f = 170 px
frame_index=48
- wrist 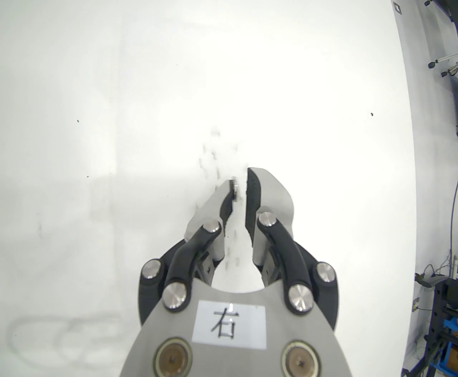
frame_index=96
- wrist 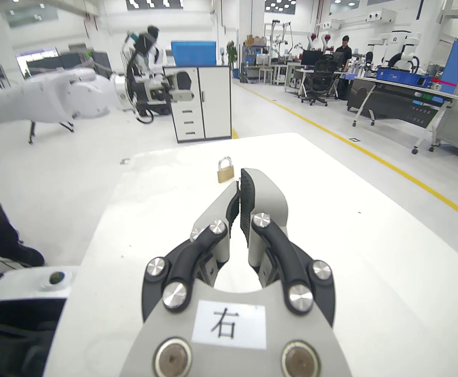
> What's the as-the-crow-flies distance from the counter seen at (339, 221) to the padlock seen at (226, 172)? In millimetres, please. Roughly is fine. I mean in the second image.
253
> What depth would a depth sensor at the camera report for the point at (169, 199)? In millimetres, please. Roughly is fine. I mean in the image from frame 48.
132
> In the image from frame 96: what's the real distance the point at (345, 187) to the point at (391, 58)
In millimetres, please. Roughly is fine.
4034
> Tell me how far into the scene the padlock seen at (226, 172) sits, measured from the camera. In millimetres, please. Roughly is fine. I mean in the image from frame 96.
420
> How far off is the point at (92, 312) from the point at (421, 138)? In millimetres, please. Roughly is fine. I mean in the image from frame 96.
3019
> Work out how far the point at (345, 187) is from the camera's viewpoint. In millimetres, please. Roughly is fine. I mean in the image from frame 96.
380
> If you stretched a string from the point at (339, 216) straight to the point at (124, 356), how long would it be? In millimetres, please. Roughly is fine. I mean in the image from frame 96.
367
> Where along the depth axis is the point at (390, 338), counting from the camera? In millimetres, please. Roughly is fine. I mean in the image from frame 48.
208
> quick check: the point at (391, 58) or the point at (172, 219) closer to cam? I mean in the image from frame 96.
point at (172, 219)
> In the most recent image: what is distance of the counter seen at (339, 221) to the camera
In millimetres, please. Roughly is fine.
303
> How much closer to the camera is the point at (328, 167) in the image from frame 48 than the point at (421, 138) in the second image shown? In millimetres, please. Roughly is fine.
1751
